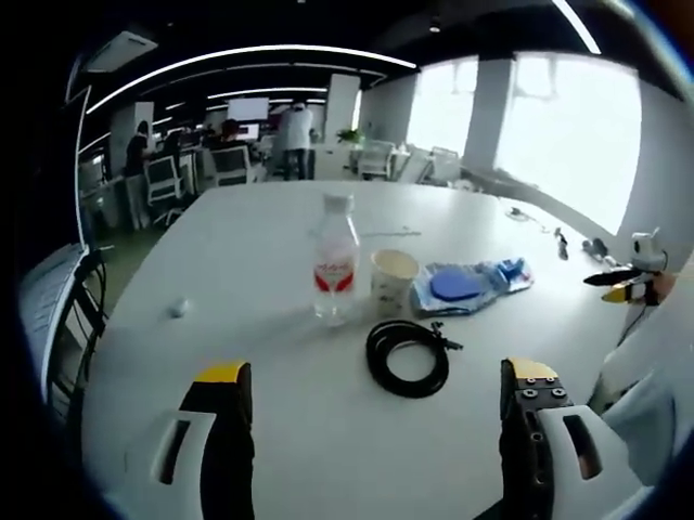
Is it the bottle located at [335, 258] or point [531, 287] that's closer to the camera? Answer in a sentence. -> Between the bottle located at [335, 258] and point [531, 287], the lens is nearest to the bottle located at [335, 258].
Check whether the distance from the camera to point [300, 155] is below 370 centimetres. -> yes
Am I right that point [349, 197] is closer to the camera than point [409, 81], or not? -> yes
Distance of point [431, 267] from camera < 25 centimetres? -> no
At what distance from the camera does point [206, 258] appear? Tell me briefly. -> The photo places point [206, 258] at a depth of 40.3 centimetres.
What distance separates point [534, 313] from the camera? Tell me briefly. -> The z-distance from the camera to point [534, 313] is 37.7 centimetres.
